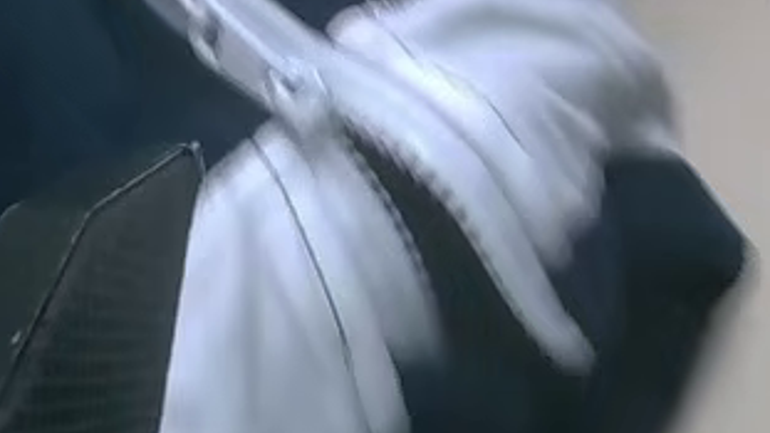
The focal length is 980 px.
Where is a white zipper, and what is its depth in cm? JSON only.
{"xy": [320, 87], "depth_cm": 16.6}
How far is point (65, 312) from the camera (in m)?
0.07
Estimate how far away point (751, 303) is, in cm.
20.5
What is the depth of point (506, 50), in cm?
17.7
